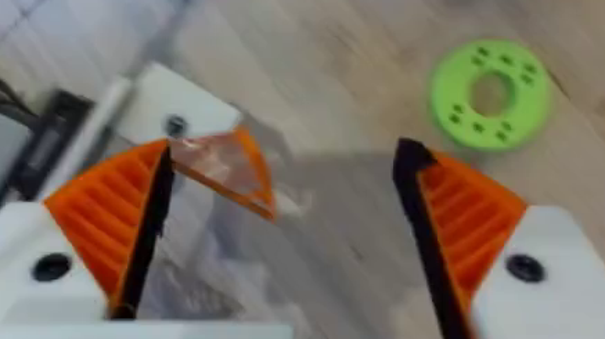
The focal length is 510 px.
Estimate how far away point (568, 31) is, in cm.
40.7
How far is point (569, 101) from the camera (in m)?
0.406
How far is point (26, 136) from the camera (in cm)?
23.3
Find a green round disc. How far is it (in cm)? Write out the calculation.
Position in the image: (500, 132)
Opposite edges: (431, 95), (548, 95)
Size in pixels = 548 - 431 = 117 px
Real size ≈ 8.9 cm
Depth = focal length · real size / size in pixels = 510 · 8.9 / 117 = 38.8 cm
